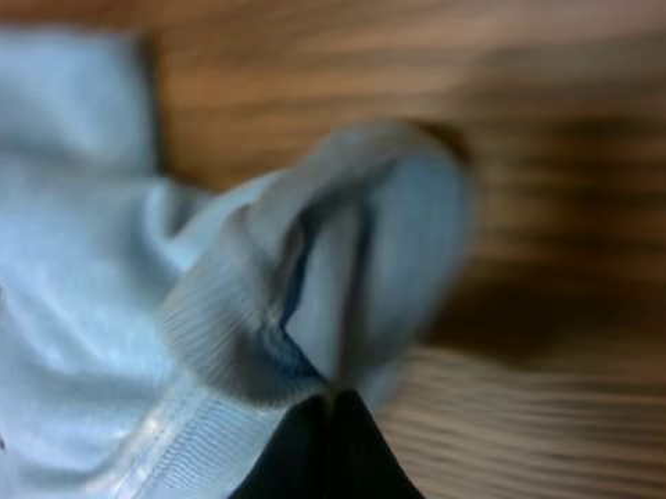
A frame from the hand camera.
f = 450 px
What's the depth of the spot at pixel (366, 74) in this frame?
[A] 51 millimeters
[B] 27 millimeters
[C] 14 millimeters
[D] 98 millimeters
D

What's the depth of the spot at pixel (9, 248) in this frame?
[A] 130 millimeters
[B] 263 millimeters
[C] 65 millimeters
A

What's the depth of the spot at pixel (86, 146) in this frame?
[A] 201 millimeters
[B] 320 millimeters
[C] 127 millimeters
C

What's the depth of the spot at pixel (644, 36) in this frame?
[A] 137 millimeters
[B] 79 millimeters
B

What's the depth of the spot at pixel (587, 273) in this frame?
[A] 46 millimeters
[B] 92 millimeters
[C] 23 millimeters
B

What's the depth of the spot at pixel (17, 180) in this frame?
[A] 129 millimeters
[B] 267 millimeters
A

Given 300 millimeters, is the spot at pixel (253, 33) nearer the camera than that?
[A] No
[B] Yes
B

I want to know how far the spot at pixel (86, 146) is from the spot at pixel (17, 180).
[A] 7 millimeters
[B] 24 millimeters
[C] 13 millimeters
B

